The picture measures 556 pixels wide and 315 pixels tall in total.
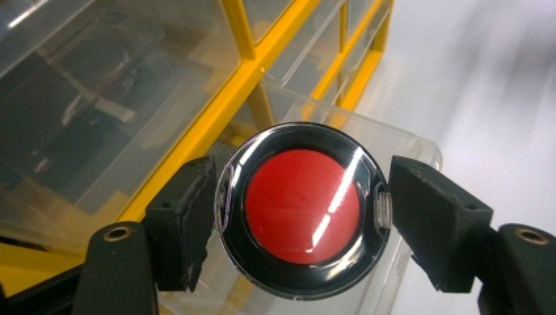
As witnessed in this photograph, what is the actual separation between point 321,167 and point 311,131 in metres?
0.012

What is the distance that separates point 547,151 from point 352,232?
14.89 inches

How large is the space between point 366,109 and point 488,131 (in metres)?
0.148

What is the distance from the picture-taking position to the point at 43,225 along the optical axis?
0.098 meters

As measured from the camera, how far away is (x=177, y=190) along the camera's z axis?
76mm

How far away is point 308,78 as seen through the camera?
23.8 cm

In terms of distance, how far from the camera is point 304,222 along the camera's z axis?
0.080 metres

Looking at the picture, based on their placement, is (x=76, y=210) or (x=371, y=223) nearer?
(x=371, y=223)

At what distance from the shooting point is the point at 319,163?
0.280ft

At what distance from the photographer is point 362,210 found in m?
0.083

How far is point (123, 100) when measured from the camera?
0.108 m

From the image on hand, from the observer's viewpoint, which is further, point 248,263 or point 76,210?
point 76,210

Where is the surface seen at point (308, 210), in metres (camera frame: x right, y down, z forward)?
(0.009, 0.015, 0.081)

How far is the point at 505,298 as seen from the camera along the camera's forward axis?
0.197ft

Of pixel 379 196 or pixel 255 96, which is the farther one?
pixel 255 96

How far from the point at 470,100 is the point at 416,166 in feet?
1.170

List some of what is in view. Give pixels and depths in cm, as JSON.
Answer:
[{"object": "round red-centered disc", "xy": [302, 208], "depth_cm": 8.1}]

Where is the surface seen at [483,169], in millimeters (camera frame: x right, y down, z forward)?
(236, 14, 325)
